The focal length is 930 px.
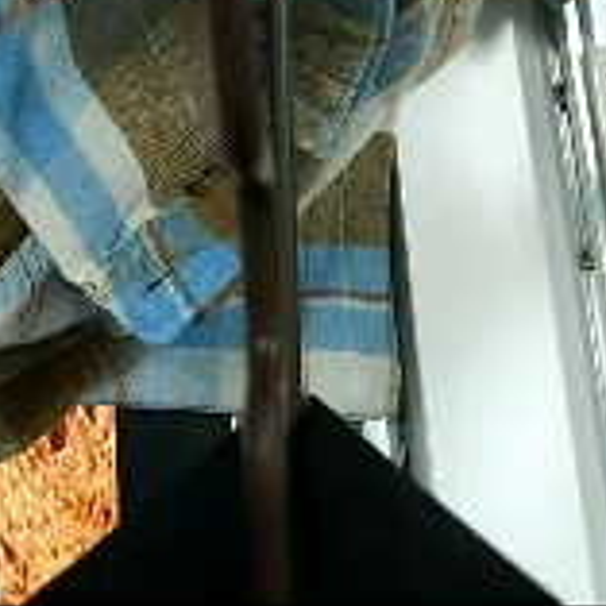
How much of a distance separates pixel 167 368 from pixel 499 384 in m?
0.119

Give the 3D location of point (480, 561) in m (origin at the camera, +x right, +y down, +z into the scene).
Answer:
(0.023, 0.034, 0.124)

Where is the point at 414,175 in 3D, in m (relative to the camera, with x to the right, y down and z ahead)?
(0.041, -0.047, 0.344)

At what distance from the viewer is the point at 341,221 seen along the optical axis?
33.4 centimetres

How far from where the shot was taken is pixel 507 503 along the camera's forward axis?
32.4 cm

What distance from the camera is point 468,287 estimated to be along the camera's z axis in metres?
0.339

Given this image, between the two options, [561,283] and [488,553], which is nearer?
[488,553]

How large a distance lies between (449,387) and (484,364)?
17 millimetres

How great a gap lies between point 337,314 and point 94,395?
90 mm

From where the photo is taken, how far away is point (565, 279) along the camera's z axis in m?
0.350

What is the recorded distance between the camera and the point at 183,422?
1.007ft

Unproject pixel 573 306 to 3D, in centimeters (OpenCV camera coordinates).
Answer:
(10.0, 0.1, 34.8)

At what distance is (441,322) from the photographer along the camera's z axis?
33.3 cm

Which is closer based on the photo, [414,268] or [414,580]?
[414,580]

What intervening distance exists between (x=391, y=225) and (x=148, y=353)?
104mm

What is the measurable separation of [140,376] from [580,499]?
161 millimetres

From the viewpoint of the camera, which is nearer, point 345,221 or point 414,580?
point 414,580

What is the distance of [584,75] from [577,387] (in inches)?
4.65

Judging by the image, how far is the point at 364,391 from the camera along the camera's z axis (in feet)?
1.045

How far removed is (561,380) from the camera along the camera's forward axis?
34.1 cm

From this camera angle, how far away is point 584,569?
1.071 feet
